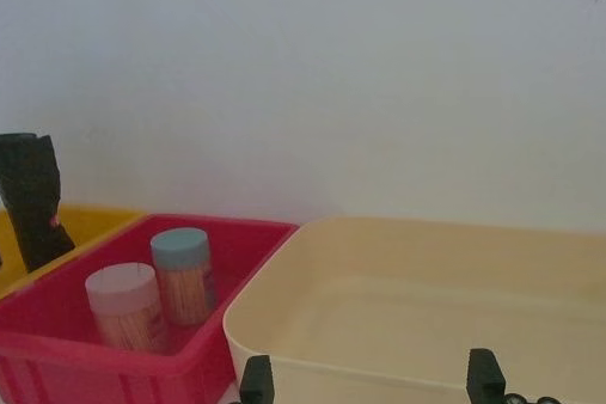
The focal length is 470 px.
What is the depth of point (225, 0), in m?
0.443
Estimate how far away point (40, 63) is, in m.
0.521
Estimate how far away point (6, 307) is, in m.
0.346
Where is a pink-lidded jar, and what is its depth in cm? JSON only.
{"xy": [123, 291], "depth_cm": 34.0}
